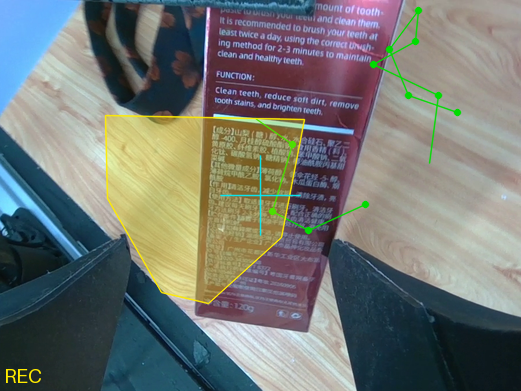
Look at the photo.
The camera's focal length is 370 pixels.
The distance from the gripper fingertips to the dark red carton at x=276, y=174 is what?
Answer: about 1.5 inches
